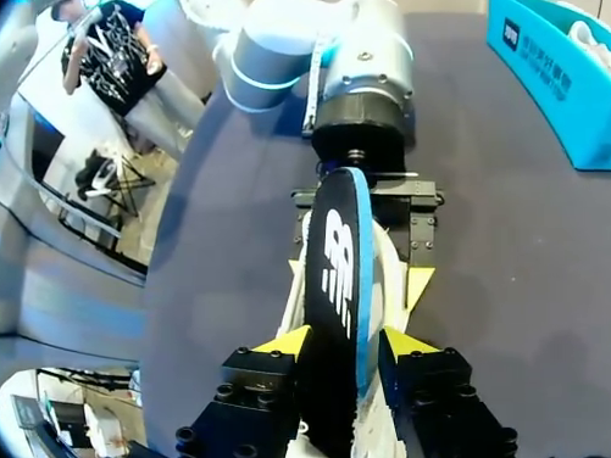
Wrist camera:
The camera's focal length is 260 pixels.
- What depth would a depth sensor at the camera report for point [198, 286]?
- About 0.313 m.
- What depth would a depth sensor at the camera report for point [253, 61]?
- About 0.246 m.
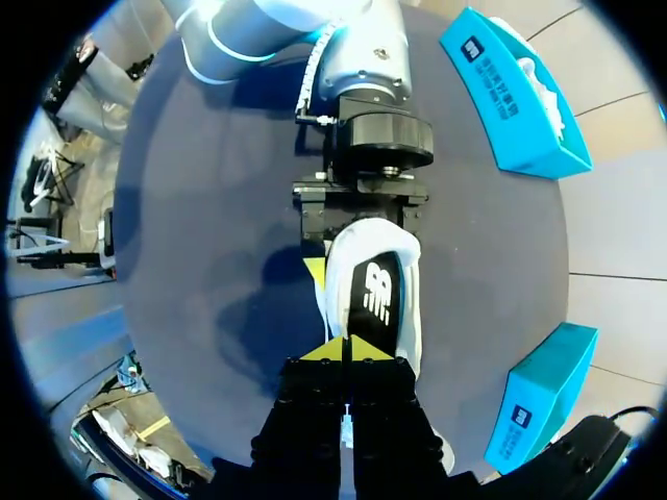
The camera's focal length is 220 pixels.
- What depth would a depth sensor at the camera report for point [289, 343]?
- About 0.237 m.
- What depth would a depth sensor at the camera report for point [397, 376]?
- About 0.078 m.
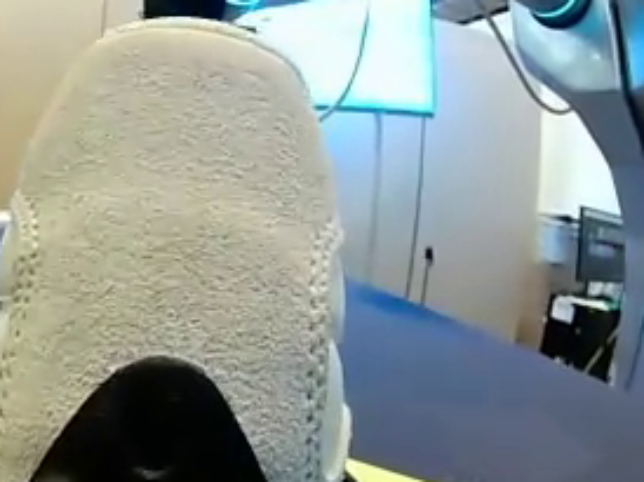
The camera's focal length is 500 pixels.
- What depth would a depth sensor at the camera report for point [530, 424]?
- About 0.246 m.
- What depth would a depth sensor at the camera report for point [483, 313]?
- About 2.775 m.
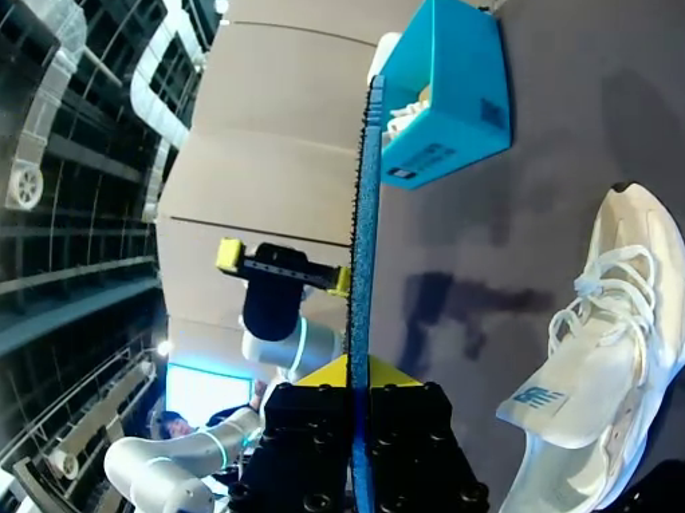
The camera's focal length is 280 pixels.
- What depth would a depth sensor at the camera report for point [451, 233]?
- About 0.477 m.
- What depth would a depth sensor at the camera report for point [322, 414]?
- About 0.075 m.
